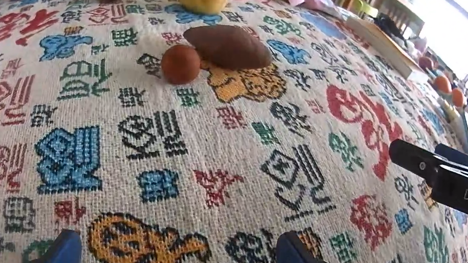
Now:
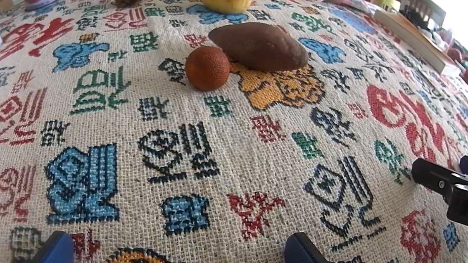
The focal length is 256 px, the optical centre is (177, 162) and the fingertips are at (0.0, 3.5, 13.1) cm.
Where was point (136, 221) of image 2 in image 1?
[117, 190]
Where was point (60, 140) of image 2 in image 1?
[48, 122]
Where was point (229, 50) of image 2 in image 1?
[200, 49]
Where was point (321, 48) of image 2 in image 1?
[288, 50]
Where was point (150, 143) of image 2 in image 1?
[129, 126]
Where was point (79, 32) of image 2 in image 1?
[64, 25]
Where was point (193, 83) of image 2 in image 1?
[167, 76]
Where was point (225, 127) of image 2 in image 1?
[194, 115]
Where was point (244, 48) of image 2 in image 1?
[214, 47]
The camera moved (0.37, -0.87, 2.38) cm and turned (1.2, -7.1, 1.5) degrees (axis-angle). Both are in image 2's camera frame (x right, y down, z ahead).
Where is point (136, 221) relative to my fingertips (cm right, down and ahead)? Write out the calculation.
Match in image 1: (117, 190)
Lens distortion: small
Corrected for the turn = (117, 190) rotated by (-1.2, 7.1, -1.5) degrees = (150, 196)
Disparity in y = 196 - 221 = -25 px
Pixels from centre = 196 - 162 = 34 px
Depth = (focal length × move down - pixels from centre × move ahead) / disparity = (256 × (-0.87) - 34 × 2.38) / (-25) = (-222.72 - 80.92) / (-25) = -303.64 / (-25) = 12.1 cm
Right of the camera = (x - centre x) × depth / focal length = (136 - 177) × 12.1 / 256 = -1.9 cm
Down from the camera = (y - centre y) × depth / focal length = (221 - 162) × 12.1 / 256 = 2.8 cm
From the fingertips = (right, down, depth) - fingertips = (-1.9, 2.8, 12.1) - (0.0, 3.5, 13.1) = (-1.9, -0.7, -1.0) cm
Is that point where the fingertips would close? yes
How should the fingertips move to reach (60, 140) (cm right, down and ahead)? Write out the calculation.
Match in image 1: (48, 122)
Lens distortion: too large to triangulate
Depth ≈ 15.1 cm
Right of the camera ≈ -7.5 cm
Down from the camera ≈ -1.4 cm
From the fingertips = (right, down, depth) - fingertips = (-7.5, -1.4, 15.1) - (0.0, 3.5, 13.1) = (-7.5, -4.9, 2.0) cm
Is that point where the fingertips would close? no
